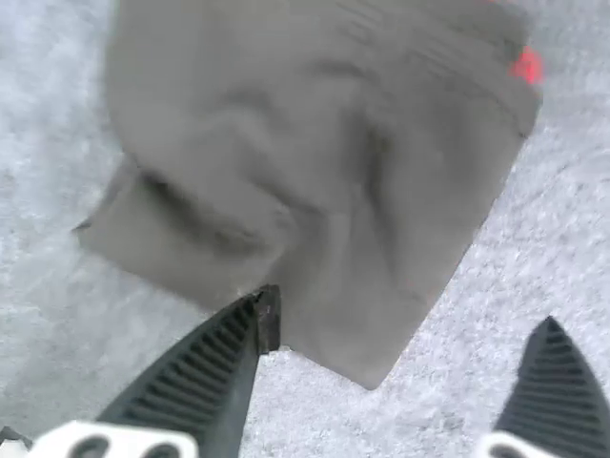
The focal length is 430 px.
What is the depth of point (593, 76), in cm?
21.2
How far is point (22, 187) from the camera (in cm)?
20.1
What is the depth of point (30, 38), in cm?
18.0
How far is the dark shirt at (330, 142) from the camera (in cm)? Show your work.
Actual size ≈ 19.9 cm
Edge pixels: (110, 35), (484, 218)
Size in pixels = √((484 − 110)² + (218 − 35)²) = 416 px
Depth = focal length × actual size / size in pixels = 430 × 19.9 / 416 = 20.6 cm
